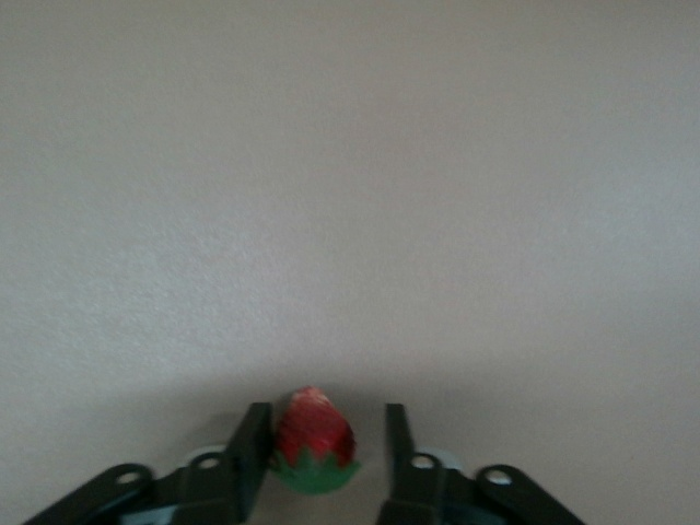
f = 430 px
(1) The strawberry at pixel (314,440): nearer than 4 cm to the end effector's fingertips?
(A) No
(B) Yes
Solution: B
